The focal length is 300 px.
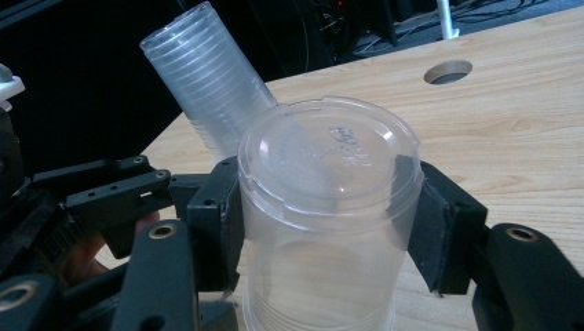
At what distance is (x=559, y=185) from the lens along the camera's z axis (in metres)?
0.194

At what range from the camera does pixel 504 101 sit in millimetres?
269

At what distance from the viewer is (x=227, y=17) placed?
1.497 metres

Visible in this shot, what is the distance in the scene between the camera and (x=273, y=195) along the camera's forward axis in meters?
0.075

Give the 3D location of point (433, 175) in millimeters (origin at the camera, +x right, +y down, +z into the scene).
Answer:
(41, 3, 87)

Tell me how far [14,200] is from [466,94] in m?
0.355

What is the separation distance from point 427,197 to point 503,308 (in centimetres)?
2.9

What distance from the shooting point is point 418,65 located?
1.250 feet

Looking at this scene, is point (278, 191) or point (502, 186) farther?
point (502, 186)

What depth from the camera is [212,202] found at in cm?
7.3

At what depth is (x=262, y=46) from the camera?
5.261 feet

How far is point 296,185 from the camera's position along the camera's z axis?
7.8 centimetres

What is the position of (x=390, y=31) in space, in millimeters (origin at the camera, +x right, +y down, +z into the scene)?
(519, -703, 1565)

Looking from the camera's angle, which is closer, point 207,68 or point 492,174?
point 207,68

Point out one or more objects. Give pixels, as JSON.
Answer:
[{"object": "single clear plastic cup", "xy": [324, 179]}]

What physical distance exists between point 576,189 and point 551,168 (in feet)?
0.069

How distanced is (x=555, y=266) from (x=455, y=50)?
1.253 ft

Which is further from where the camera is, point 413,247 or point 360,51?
point 360,51
